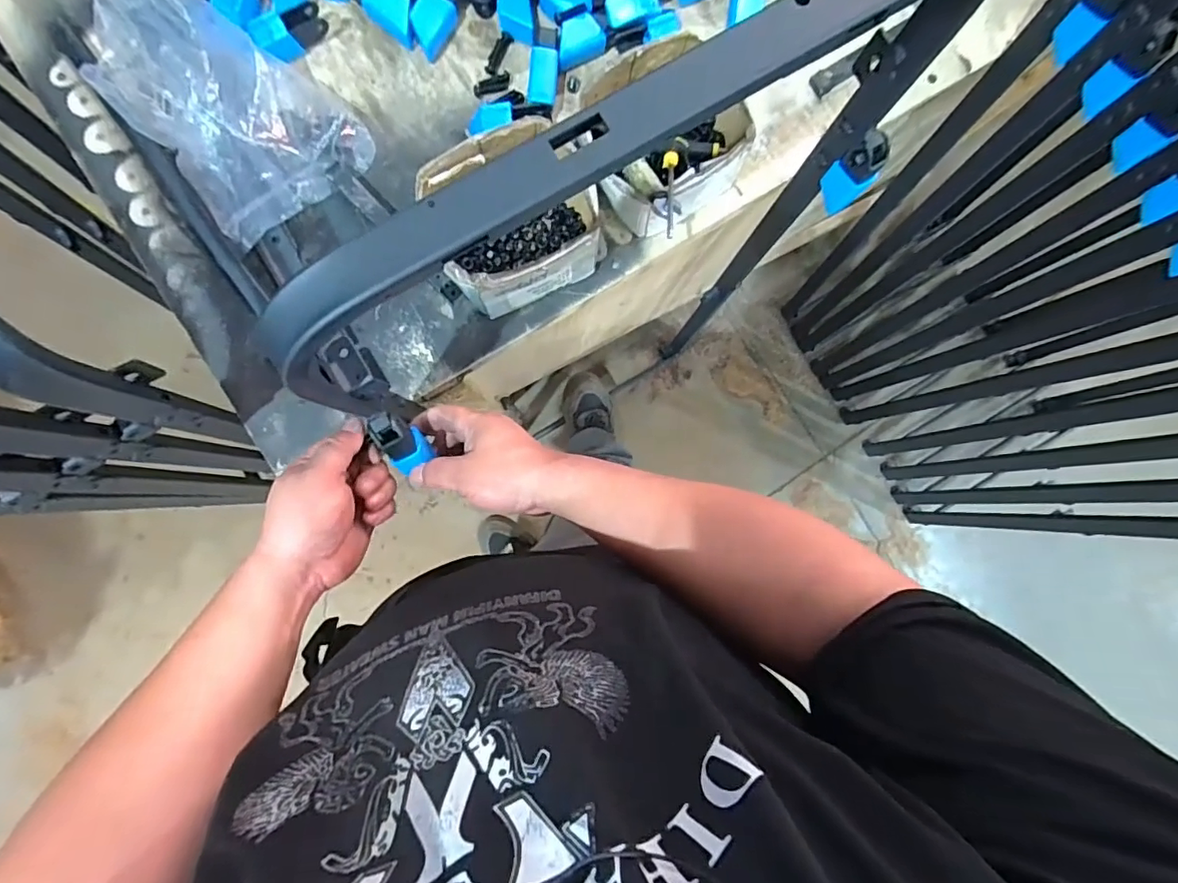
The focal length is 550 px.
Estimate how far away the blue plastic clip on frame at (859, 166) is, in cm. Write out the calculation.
Edges: (822, 203), (889, 141)
Actual size ≈ 8.7 cm
Size in pixels = √((889 - 822)² + (203 - 141)²) = 91 px
Distance from the camera = focal length · actual size / size in pixels = 550 · 8.7 / 91 = 52.6 cm
